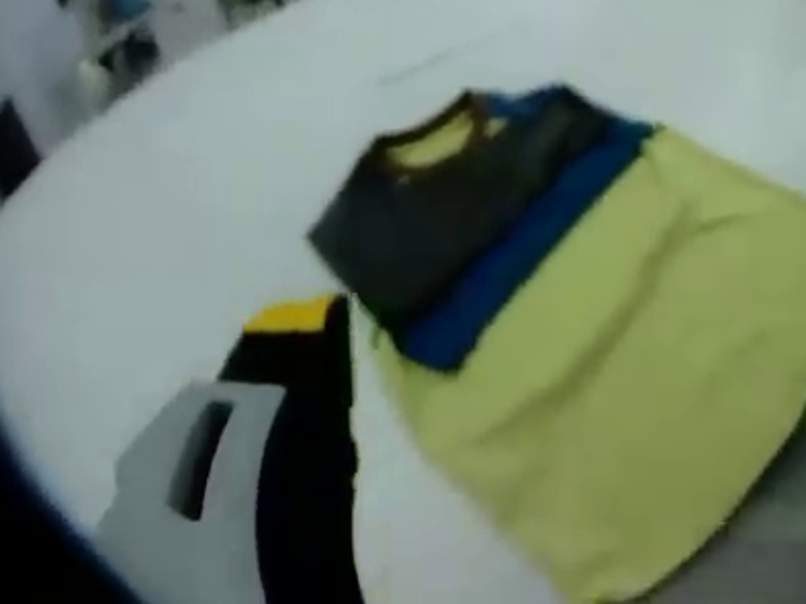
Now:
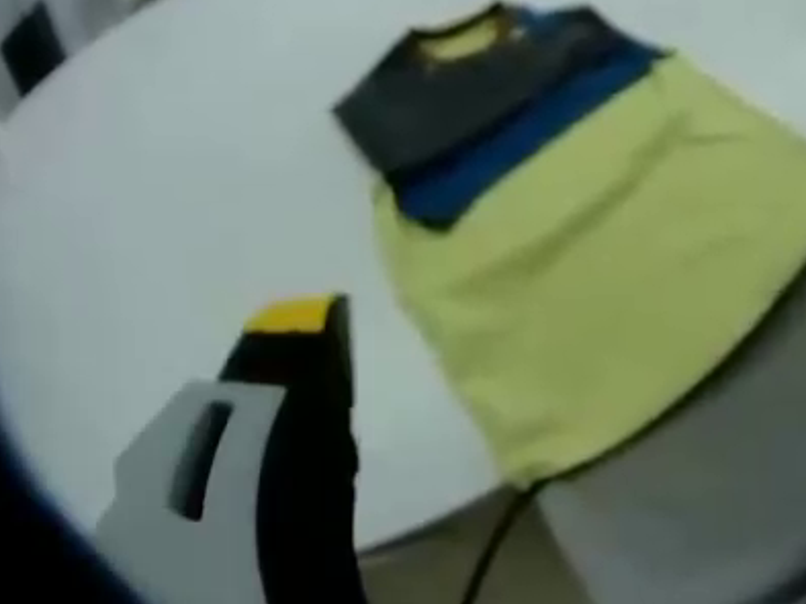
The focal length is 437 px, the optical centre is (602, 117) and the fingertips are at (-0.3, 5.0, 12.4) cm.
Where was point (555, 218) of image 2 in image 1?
[569, 347]
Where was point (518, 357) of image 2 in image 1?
[561, 498]
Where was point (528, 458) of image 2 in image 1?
[596, 589]
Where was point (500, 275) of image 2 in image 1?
[522, 417]
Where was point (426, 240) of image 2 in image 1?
[437, 385]
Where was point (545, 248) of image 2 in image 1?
[565, 383]
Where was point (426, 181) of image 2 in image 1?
[424, 317]
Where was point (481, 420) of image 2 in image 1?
[538, 561]
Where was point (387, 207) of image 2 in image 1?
[388, 351]
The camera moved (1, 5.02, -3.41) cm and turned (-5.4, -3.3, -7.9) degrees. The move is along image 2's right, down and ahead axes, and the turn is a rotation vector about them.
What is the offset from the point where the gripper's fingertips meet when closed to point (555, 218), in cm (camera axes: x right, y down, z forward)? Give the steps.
Match in image 1: (569, 347)
Lens distortion: too large to triangulate
Estimated depth ≈ 31.3 cm
Right of the camera = (x − centre x) × depth ÷ focal length = (555 − 602) × 31.3 ÷ 437 = -3.4 cm
Down from the camera = (y − centre y) × depth ÷ focal length = (218 − 117) × 31.3 ÷ 437 = 7.2 cm
Offset = (right, down, depth) − fingertips = (-3.4, 7.2, 31.3) − (-0.3, 5.0, 12.4) = (-3.1, 2.2, 18.9) cm
If I closed now, would that point be between the fingertips? no
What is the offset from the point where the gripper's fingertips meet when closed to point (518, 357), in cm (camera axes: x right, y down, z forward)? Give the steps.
Match in image 1: (561, 498)
Lens distortion: too large to triangulate
Estimated depth ≈ 23.3 cm
Right of the camera ≈ -5.1 cm
Down from the camera ≈ 14.5 cm
Offset = (right, down, depth) − fingertips = (-5.1, 14.5, 23.3) − (-0.3, 5.0, 12.4) = (-4.8, 9.5, 10.9) cm
If I closed now, would that point be between the fingertips? no
